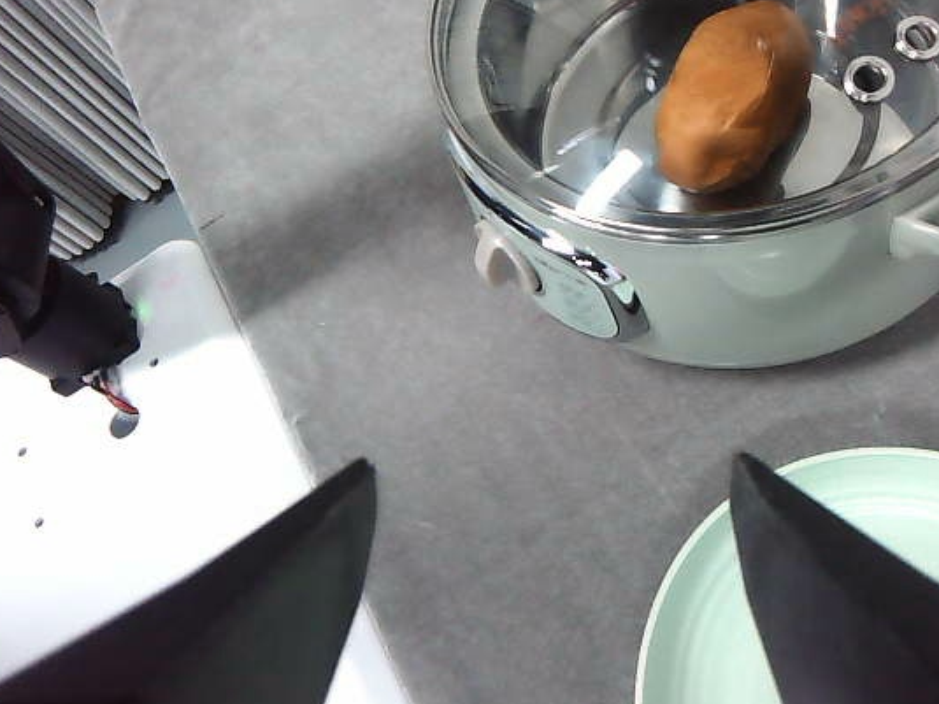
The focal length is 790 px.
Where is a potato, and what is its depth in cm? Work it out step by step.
Location: (732, 102)
Endpoints: (697, 192), (775, 2)
Size in pixels = √((775 − 697)² + (192 − 2)²) = 205 px
Physical size ≈ 8.8 cm
Distance = focal length × physical size ÷ size in pixels = 790 × 8.8 ÷ 205 = 33.9 cm
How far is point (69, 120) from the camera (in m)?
1.417
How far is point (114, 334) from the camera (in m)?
0.478
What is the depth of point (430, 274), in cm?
45.3
